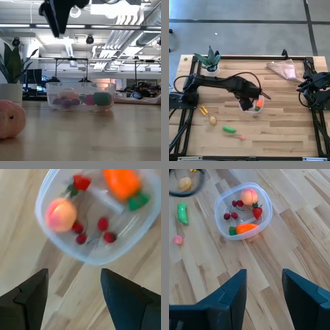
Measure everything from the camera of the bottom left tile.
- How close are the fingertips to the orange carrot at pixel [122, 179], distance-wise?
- The orange carrot at pixel [122, 179] is 17.2 cm away.
